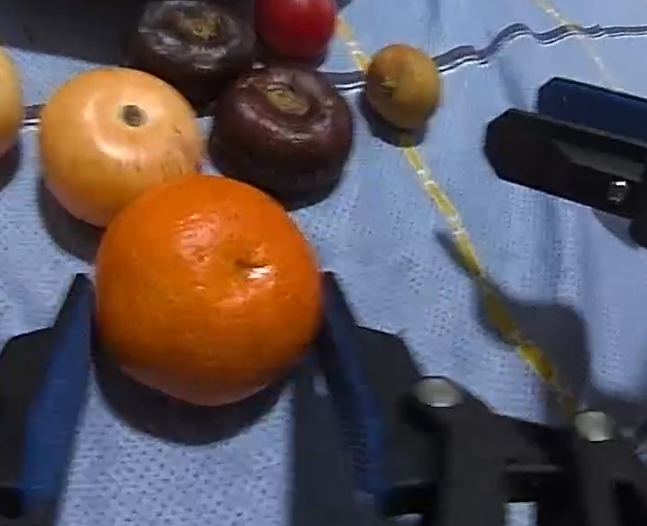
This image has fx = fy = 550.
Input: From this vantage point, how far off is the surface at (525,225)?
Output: The surface at (525,225) sits about 179 millimeters away.
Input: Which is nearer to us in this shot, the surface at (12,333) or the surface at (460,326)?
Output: the surface at (12,333)
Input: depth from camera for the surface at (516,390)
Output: It's roughly 145 millimeters from the lens.
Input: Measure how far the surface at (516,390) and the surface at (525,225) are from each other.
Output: 60 millimeters or so.
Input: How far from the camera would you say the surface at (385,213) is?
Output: The camera is 165 millimeters from the surface at (385,213).
